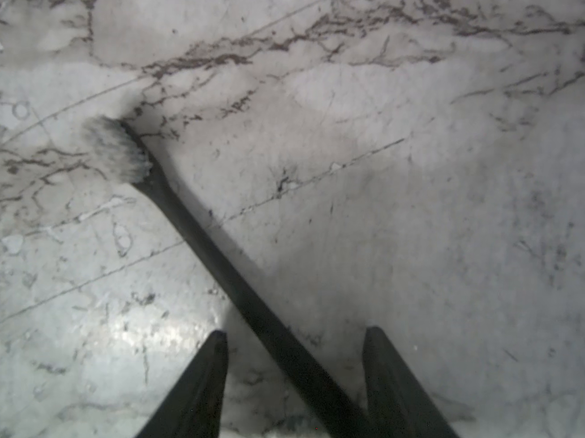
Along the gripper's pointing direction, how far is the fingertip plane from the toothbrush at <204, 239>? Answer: 14 mm
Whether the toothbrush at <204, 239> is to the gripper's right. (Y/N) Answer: N
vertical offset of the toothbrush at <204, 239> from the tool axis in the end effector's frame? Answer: up: 30 mm
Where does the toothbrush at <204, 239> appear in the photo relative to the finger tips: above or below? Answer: above
